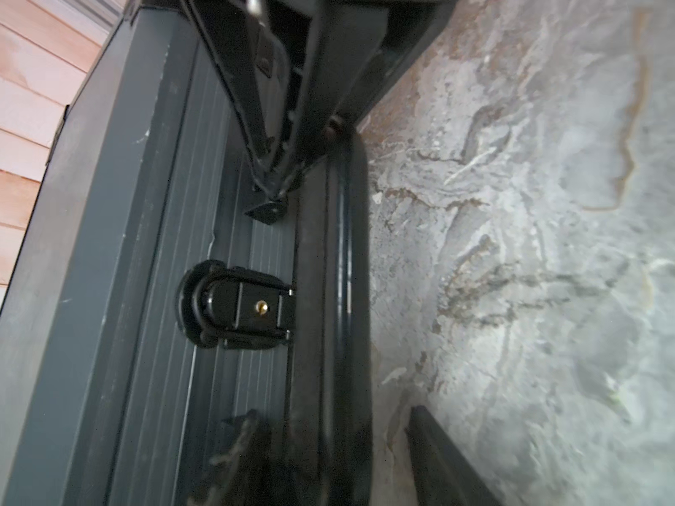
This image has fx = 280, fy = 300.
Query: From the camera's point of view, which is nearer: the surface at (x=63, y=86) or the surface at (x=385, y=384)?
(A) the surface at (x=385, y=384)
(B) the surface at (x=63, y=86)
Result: A
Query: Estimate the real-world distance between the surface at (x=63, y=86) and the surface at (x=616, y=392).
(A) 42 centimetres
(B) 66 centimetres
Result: B
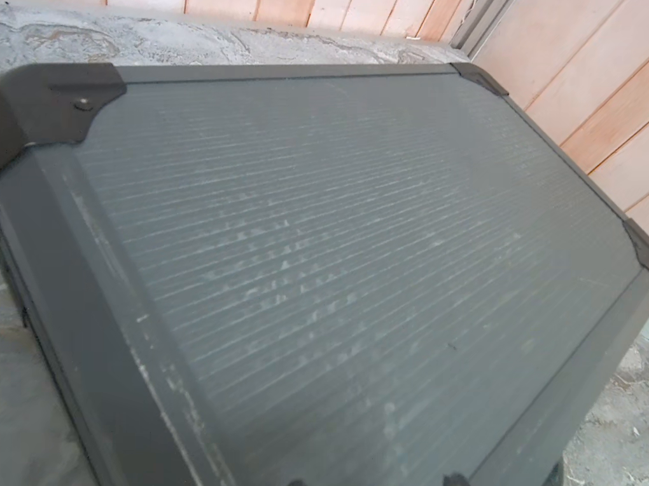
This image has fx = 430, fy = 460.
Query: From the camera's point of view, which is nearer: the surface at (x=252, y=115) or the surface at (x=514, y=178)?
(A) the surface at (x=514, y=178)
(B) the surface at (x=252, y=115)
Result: B
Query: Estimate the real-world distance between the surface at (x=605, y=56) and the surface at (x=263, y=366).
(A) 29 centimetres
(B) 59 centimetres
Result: B
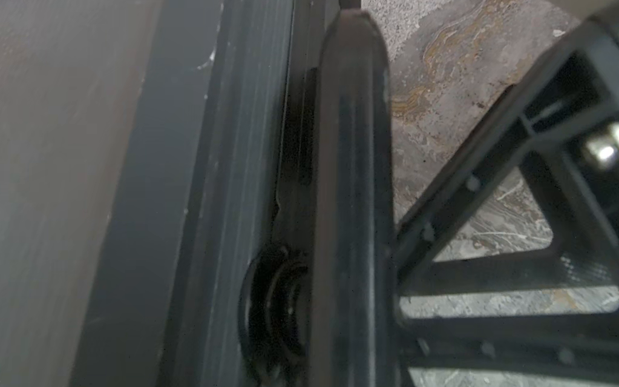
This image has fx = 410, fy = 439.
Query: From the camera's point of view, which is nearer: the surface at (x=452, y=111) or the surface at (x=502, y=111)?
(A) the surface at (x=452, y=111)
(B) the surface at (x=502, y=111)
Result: B
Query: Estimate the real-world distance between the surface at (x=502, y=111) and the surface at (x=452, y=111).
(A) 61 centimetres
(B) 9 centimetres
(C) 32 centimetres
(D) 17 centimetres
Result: D
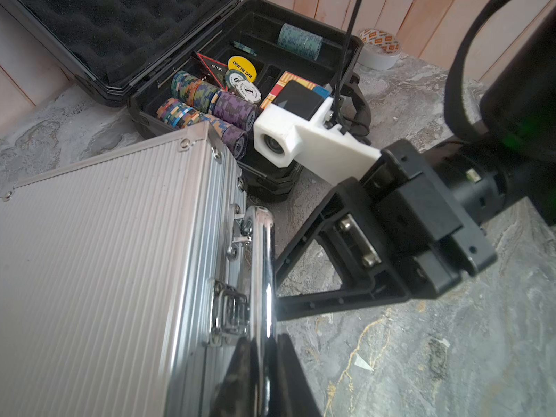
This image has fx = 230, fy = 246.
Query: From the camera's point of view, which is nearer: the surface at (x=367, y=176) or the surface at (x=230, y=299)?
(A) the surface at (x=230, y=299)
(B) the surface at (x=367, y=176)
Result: A
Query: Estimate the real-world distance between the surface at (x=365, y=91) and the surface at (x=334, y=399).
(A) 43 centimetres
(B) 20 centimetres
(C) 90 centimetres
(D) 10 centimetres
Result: A
